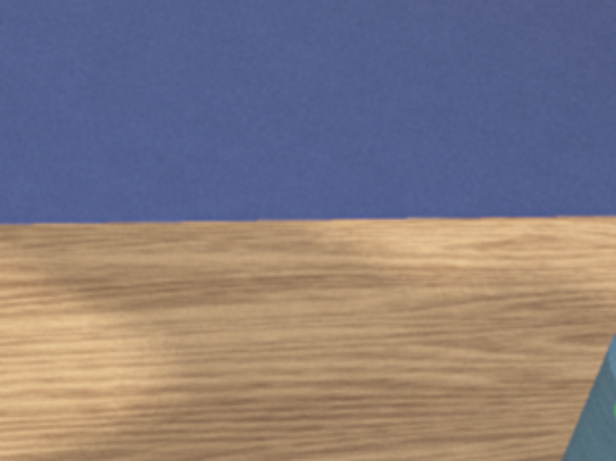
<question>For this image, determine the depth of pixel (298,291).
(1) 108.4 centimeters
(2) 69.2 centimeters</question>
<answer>(2)</answer>
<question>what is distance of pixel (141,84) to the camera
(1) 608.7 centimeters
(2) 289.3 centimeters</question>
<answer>(2)</answer>
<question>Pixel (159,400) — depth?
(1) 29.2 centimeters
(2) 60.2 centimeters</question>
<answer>(2)</answer>
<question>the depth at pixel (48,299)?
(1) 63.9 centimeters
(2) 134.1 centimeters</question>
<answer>(1)</answer>
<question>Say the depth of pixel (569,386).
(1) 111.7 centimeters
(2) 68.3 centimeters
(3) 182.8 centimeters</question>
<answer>(2)</answer>
